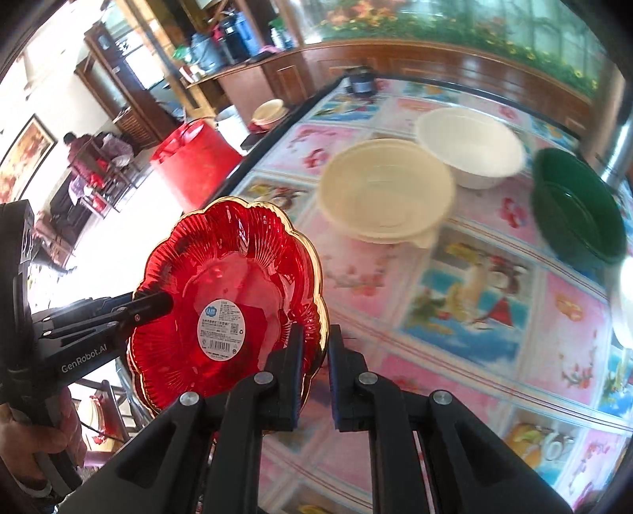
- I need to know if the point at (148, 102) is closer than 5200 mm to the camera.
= Yes
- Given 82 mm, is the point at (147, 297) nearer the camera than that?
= No
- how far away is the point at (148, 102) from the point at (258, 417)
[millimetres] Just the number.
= 3881
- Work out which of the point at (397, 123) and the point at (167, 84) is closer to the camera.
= point at (397, 123)
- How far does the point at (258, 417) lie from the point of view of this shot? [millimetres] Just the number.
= 63
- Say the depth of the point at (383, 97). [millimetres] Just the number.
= 395
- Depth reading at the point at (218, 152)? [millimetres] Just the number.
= 592
